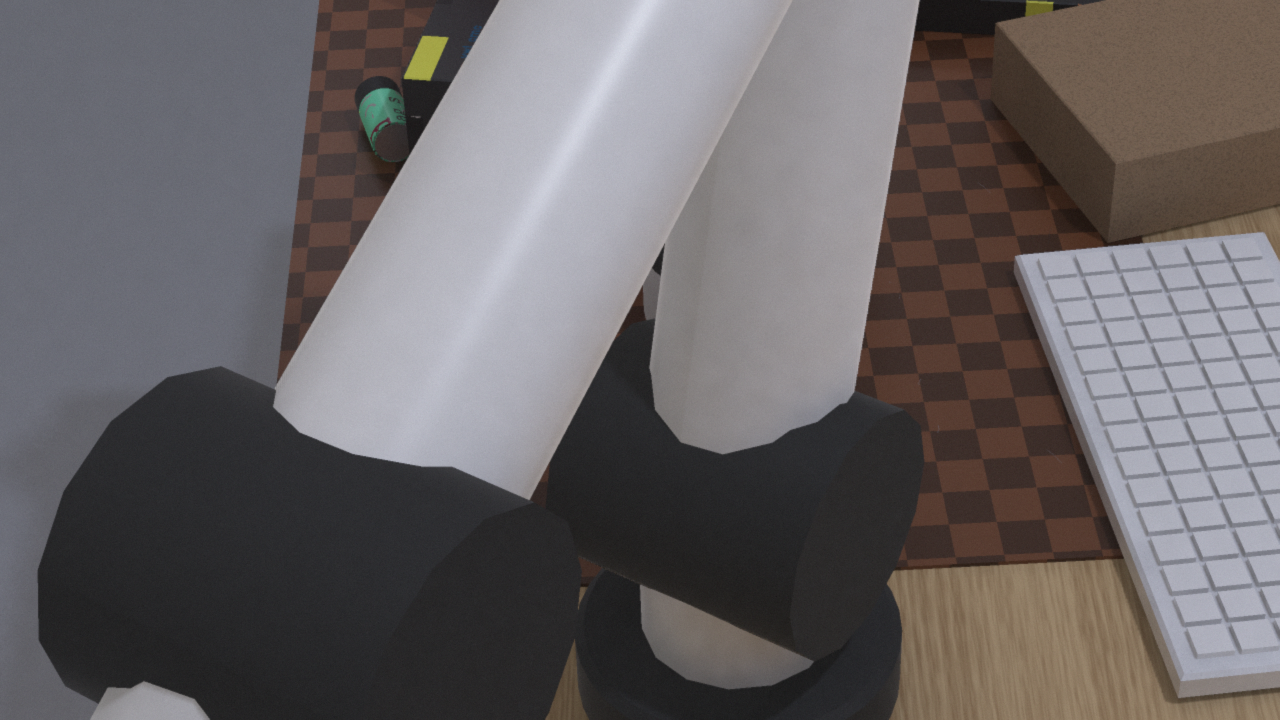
point 421,196 camera range (mm) ... 727
camera distance the battery at 383,117 minus point 539,243 (mm) ... 657
viewer distance to point 1245,199 (mm) ... 1317
lens-to-keyboard at 1179,434 distance (mm) ... 1160
point-to-point distance the battery at 383,117–point 950,494 (mm) ... 406
distance between the keyboard at 1179,434 and point 539,243 (mm) ... 527
